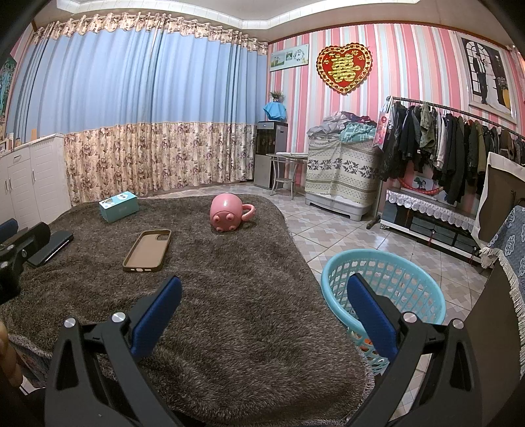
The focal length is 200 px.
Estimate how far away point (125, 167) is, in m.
1.962
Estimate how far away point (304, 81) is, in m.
2.443
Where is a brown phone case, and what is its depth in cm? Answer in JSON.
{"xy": [147, 250], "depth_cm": 34.5}
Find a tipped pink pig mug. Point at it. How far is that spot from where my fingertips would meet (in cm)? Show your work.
Where the fingertips would meet: at (265, 271), depth ≈ 12.9 cm
Tipped pink pig mug: at (230, 213), depth ≈ 42.7 cm
Forward = object depth − fingertip depth = 42.7 − 12.9 = 29.8 cm
Right of the fingertips ≈ -7.2 cm
Down from the fingertips ≈ -4.2 cm
Distance = √(forward² + right² + down²) = √(29.8² + (-7.2)² + (-4.2)²) = 30.9 cm
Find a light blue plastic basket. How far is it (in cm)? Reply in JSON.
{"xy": [384, 289], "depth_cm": 38.5}
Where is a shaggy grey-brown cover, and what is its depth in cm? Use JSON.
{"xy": [230, 312], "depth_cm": 23.3}
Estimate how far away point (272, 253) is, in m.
0.375
